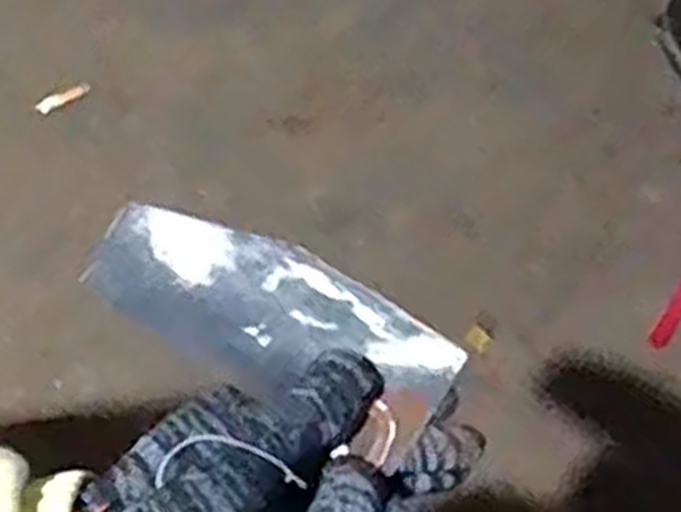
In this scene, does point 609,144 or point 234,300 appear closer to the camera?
point 234,300

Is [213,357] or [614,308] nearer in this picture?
[213,357]

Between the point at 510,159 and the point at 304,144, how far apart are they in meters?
0.195

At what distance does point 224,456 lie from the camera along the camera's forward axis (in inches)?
14.10

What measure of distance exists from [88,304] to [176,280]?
59.0 cm

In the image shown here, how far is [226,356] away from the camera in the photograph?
1.345 ft

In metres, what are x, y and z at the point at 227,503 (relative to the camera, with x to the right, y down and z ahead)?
(-0.038, 0.082, 0.355)

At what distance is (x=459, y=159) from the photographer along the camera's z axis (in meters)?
1.038

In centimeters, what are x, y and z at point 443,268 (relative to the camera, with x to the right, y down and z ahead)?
(9.6, 1.2, 101.8)

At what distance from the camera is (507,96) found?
3.456ft

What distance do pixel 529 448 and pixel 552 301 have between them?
0.144 meters

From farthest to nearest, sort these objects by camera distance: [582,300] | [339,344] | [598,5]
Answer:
[598,5] → [582,300] → [339,344]

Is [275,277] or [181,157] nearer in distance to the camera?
[275,277]

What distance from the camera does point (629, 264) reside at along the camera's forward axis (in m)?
0.995

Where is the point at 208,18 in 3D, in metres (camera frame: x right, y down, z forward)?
(-0.128, -0.229, 1.064)

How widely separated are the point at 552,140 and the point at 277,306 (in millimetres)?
673

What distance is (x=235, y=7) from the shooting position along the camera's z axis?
3.505 feet

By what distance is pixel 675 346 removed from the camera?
1005mm

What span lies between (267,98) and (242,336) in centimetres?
67.1

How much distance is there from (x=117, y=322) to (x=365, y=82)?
331 mm

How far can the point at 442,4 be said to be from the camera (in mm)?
1089

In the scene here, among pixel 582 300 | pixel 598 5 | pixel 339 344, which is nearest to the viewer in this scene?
pixel 339 344

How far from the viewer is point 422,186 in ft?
3.405
